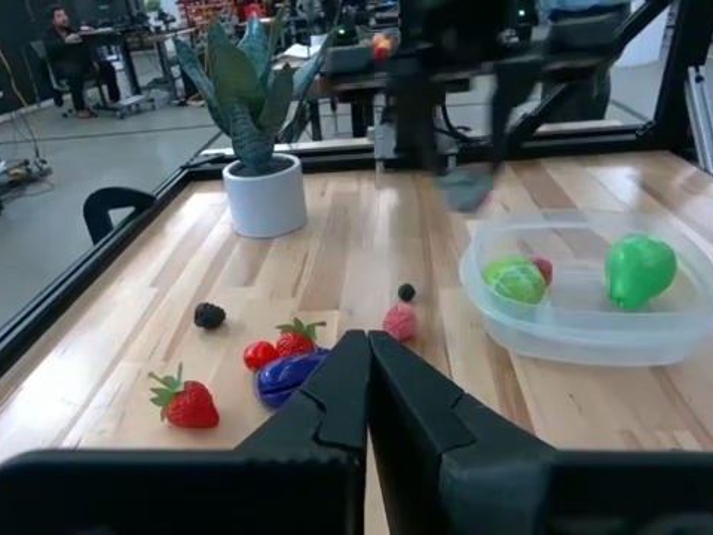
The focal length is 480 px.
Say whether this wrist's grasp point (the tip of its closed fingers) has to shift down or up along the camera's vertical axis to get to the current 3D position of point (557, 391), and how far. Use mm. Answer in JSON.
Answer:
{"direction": "down", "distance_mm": 61}

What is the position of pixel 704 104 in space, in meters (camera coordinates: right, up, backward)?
(0.459, 0.215, -0.657)

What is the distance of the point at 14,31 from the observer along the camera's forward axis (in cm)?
392.8

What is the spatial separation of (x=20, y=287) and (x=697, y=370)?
110.20 inches

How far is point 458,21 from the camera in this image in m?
0.312

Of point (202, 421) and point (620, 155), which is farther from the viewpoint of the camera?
point (620, 155)

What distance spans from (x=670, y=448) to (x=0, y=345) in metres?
0.486

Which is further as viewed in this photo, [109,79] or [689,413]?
[109,79]

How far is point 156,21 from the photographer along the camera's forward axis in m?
4.473

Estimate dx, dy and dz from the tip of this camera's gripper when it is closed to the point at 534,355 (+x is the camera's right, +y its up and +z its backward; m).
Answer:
(0.123, -0.043, -0.241)

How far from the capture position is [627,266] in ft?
1.236

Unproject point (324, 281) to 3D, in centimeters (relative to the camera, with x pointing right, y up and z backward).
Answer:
(-3.1, -1.3, -45.0)

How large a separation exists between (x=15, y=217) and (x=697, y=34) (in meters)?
3.756

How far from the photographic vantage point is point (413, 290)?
419mm

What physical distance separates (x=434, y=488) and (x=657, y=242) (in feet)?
1.277

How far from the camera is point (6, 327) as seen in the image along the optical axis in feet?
1.315

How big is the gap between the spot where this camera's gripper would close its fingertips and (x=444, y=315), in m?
0.292

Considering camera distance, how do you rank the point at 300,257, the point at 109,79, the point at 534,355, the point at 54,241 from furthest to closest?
the point at 109,79
the point at 54,241
the point at 300,257
the point at 534,355

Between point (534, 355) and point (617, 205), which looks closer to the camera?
point (534, 355)

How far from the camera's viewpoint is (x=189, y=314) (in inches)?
16.48

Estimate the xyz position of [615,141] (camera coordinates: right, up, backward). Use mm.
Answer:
(377, 183, -720)

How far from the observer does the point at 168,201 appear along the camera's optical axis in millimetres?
679

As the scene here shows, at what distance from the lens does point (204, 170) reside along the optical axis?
76.3 centimetres

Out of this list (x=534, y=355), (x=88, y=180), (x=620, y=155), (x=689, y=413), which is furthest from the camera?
(x=88, y=180)

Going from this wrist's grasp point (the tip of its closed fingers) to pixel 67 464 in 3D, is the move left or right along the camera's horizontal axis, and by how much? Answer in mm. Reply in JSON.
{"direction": "left", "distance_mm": 24}

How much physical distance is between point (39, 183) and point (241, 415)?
4268mm

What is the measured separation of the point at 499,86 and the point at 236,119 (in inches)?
12.11
